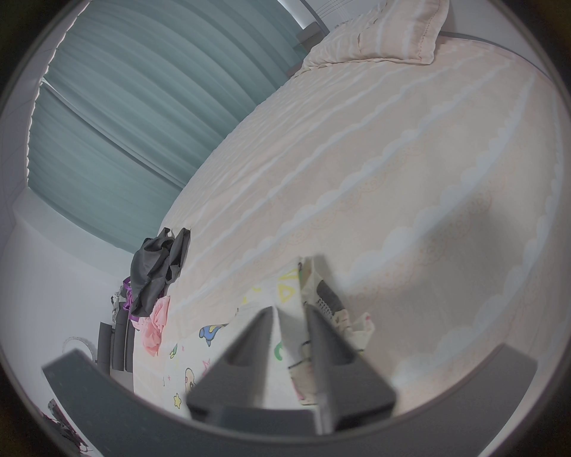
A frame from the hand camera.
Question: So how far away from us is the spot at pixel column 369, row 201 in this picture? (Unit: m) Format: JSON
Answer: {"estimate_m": 0.121}

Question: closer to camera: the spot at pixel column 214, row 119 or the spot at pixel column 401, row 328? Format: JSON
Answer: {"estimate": "spot at pixel column 401, row 328"}

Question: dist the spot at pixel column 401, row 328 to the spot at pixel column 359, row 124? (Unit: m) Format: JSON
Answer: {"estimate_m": 0.223}

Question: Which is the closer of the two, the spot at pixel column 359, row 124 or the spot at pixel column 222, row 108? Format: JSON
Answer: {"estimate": "spot at pixel column 359, row 124"}

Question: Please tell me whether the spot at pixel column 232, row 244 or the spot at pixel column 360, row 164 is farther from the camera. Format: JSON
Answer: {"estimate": "spot at pixel column 232, row 244"}

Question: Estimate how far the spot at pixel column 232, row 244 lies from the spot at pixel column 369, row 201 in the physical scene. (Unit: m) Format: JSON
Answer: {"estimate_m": 0.188}

